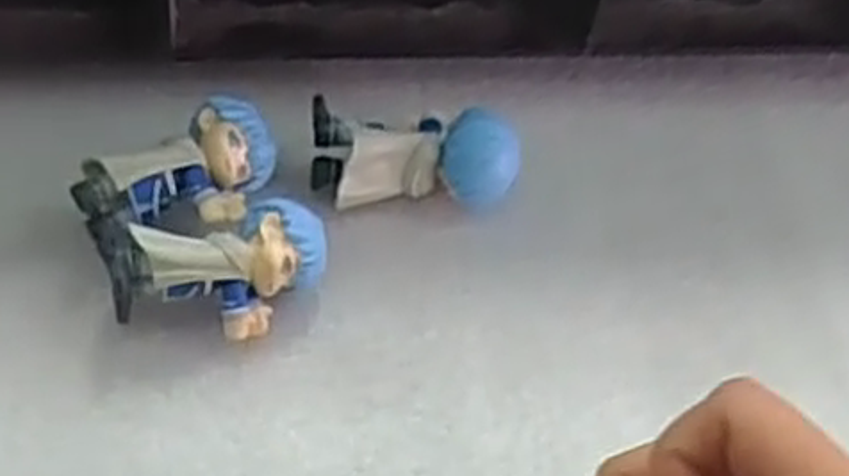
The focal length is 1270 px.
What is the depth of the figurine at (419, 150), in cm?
39.0
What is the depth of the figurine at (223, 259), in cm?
36.4
